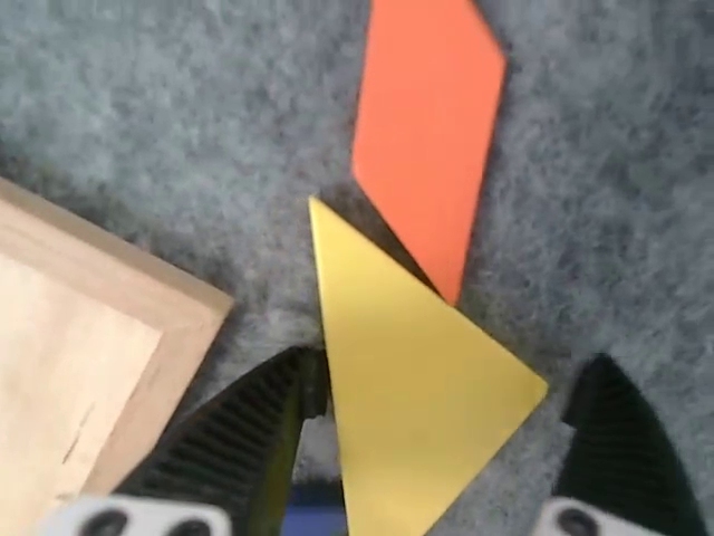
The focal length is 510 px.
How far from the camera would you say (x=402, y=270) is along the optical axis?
105 millimetres

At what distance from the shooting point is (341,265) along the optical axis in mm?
104

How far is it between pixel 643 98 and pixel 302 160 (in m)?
0.067

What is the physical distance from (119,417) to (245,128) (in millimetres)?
68

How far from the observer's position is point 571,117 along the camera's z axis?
100 mm

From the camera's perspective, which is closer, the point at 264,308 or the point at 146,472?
the point at 146,472

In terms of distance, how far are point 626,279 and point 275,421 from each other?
0.264ft

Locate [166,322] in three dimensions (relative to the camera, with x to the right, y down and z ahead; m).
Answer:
(-0.037, 0.012, 0.102)

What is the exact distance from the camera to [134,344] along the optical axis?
0.106 m

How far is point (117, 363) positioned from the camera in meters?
0.108

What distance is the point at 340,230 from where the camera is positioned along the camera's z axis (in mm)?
102

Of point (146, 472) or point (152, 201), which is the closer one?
point (146, 472)

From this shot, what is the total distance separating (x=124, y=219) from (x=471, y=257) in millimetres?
72

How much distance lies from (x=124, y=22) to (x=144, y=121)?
1.7 centimetres

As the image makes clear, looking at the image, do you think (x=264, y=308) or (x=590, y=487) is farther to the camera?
(x=264, y=308)

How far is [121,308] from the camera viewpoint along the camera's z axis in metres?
0.101

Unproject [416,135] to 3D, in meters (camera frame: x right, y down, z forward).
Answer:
(0.012, -0.024, 0.097)

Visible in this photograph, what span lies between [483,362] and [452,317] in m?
0.013

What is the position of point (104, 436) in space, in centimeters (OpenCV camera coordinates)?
(-5.5, 3.9, 11.3)

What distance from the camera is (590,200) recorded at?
0.345 feet

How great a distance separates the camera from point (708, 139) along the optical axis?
0.102 m
